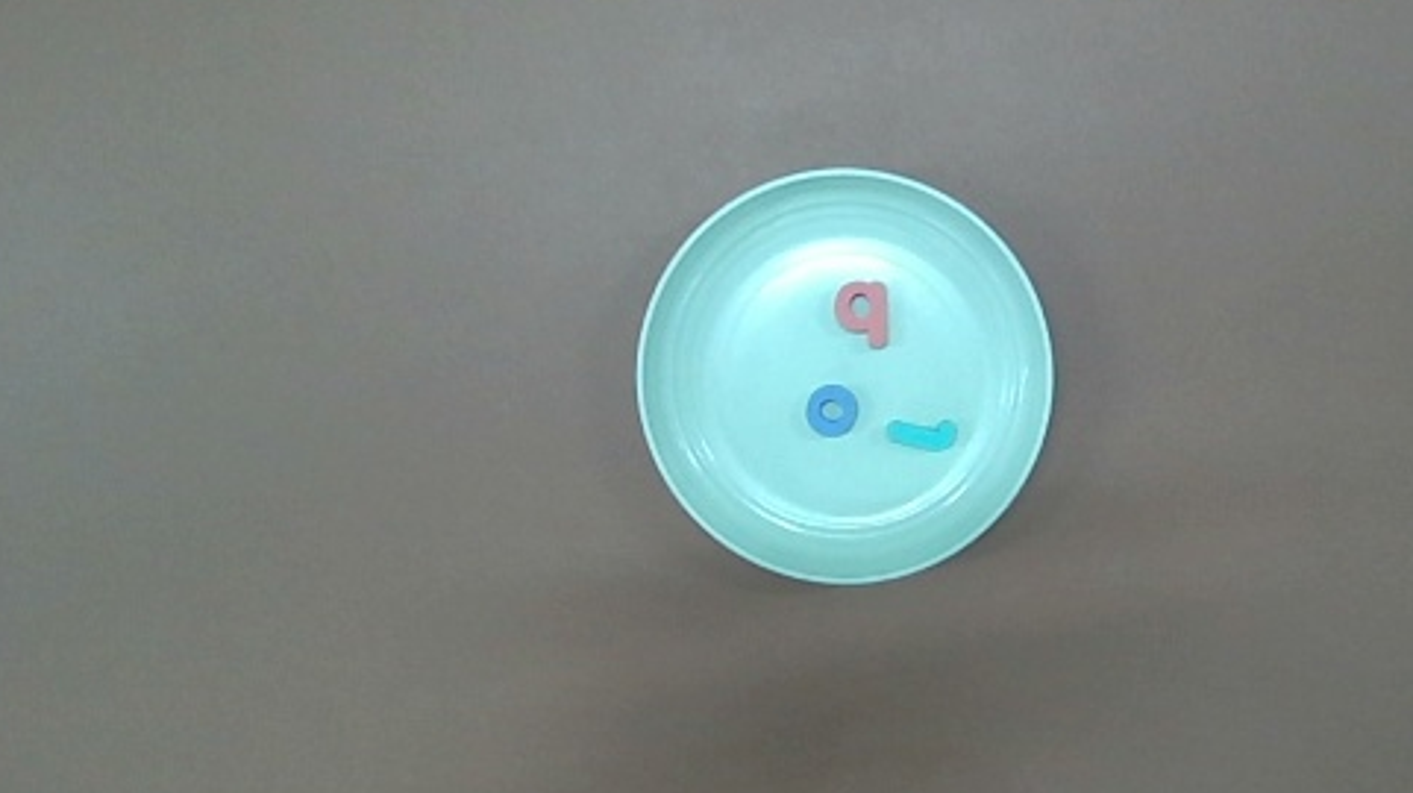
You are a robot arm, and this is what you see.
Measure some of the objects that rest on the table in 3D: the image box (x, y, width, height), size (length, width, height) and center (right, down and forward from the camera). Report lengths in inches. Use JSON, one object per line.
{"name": "mint green plate", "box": [637, 170, 418, 414], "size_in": [7.6, 7.5, 0.9], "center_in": [2.6, -0.4, 21.8]}

